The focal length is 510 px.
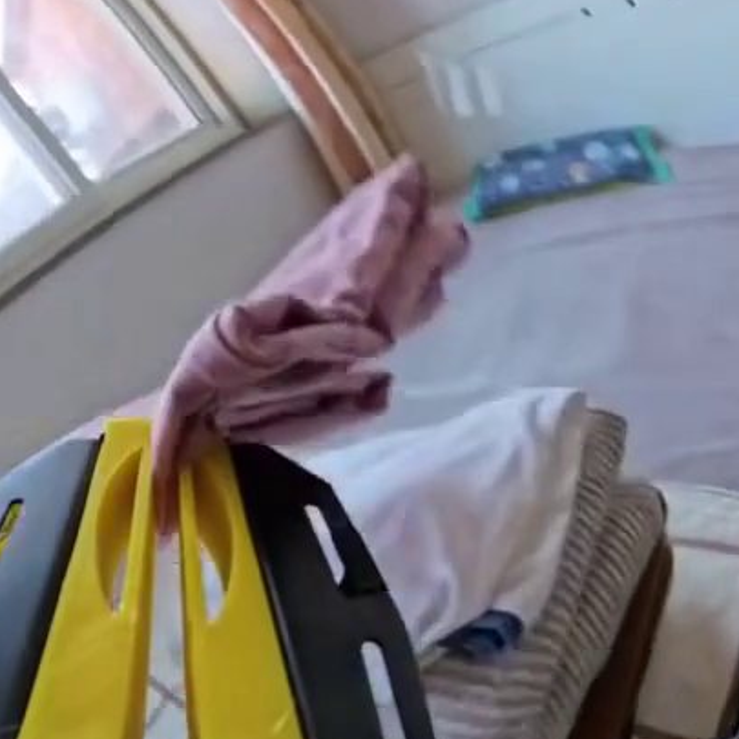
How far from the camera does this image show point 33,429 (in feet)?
2.869

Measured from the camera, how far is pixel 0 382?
32.95 inches

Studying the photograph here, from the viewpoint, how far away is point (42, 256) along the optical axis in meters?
0.966

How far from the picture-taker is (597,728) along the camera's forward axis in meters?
0.303

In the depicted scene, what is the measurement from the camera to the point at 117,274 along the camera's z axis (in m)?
1.089

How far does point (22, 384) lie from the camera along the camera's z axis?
0.873 m

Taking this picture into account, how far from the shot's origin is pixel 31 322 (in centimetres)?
91.1
